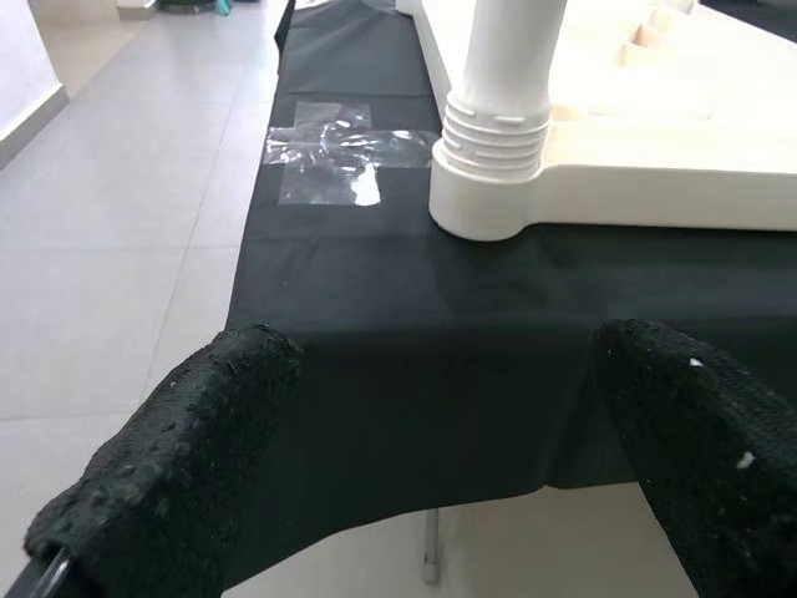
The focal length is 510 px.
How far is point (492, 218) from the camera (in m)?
0.262
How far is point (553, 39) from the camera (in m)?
0.219
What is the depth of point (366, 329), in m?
0.223
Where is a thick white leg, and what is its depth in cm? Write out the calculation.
Position in the image: (488, 152)
Opposite edges: (447, 105), (547, 125)
Size in pixels = sqrt((547 - 447)^2 + (125 - 105)^2) = 102 px
Physical size ≈ 4.9 cm
Distance from the camera = focal length * physical size / size in pixels = 510 * 4.9 / 102 = 24.5 cm
